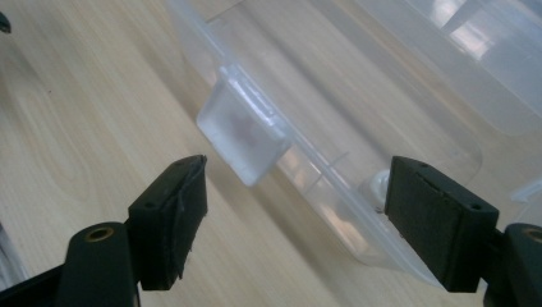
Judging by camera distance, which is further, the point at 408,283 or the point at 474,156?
the point at 474,156

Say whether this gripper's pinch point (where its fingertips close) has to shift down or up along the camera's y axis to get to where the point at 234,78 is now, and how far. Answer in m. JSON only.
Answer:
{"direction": "up", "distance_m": 0.053}

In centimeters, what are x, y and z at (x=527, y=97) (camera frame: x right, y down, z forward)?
(28.5, -6.1, 30.6)

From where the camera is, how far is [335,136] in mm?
276

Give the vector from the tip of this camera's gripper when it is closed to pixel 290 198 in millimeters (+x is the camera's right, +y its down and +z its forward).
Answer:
(10, 35, 142)

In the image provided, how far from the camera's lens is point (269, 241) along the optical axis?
0.242 m

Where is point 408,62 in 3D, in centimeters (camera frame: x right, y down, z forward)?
(15.5, -10.2, 31.0)

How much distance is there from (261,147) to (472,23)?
1.070 feet

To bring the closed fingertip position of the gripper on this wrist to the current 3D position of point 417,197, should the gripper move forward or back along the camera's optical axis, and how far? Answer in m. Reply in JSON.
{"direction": "back", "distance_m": 0.026}

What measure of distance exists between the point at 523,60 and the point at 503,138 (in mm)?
111

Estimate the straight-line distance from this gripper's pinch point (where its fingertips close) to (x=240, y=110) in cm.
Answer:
8.7

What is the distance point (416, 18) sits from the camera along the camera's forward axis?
33.0 cm

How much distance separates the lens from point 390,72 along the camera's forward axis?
30.4cm

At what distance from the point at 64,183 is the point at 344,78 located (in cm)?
28.9

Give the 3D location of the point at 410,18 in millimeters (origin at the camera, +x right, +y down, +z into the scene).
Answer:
(168, -161, 329)

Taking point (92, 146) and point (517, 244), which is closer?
point (517, 244)

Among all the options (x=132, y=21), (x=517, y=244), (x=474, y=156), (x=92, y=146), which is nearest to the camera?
(x=517, y=244)

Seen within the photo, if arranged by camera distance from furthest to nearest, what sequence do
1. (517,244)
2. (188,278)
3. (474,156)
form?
(474,156)
(188,278)
(517,244)

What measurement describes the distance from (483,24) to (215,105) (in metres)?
0.347

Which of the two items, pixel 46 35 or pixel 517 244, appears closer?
pixel 517 244

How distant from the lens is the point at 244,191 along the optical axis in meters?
0.254

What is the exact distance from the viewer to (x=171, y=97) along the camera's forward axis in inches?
10.95

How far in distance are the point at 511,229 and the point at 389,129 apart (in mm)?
229

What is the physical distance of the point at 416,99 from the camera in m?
0.296

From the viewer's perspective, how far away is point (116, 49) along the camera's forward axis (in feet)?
0.955

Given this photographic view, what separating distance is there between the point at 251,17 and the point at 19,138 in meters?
0.260

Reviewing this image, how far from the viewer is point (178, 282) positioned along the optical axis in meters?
0.227
